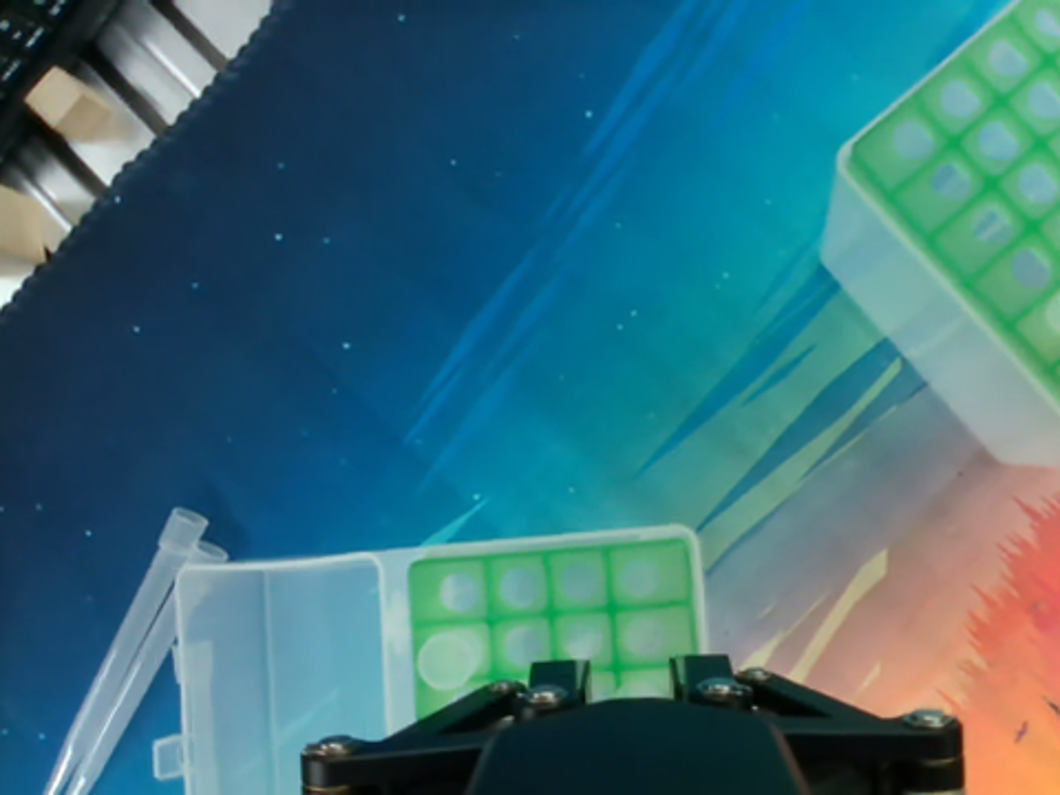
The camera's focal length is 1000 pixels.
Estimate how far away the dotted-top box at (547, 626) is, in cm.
29.2
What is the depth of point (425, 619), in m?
0.29
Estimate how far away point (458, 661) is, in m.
0.28
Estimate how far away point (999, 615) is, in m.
0.41
